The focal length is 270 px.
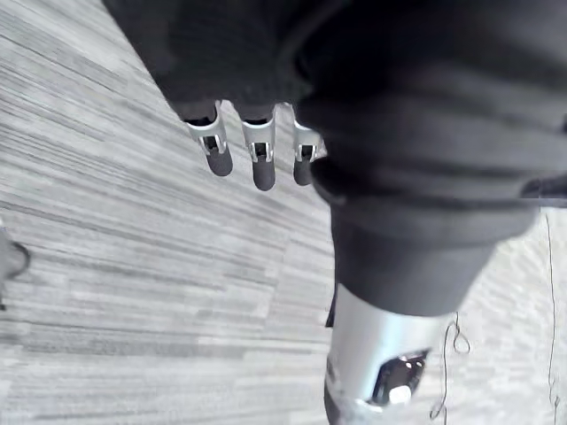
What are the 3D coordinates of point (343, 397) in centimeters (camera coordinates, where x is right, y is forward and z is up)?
(2.1, 10.9, -7.1)

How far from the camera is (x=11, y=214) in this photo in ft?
1.514

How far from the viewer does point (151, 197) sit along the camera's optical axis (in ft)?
1.931

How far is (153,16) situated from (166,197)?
23.35 inches

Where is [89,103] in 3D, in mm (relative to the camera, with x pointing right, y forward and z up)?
(-390, 518, 230)

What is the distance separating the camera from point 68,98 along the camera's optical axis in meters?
0.500

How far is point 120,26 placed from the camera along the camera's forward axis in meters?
0.073

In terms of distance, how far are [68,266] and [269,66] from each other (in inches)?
24.40

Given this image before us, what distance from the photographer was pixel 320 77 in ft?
0.220

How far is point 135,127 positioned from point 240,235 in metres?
0.337

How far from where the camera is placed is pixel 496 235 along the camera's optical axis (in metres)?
0.074

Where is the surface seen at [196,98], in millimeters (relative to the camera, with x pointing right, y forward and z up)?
(-36, 101, 46)

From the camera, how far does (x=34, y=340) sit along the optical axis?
48.9 cm

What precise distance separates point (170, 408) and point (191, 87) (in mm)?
778

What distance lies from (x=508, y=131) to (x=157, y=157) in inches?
25.33

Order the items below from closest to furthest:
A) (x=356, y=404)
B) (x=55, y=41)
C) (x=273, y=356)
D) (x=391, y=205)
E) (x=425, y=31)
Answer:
(x=425, y=31), (x=391, y=205), (x=356, y=404), (x=55, y=41), (x=273, y=356)

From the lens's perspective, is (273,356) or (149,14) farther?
(273,356)

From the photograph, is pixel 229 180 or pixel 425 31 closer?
pixel 425 31

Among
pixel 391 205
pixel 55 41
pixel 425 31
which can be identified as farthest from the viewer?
pixel 55 41

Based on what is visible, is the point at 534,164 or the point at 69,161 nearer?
the point at 534,164

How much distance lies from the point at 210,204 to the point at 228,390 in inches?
19.70

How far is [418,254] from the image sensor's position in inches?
2.95

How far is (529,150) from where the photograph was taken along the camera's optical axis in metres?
0.060
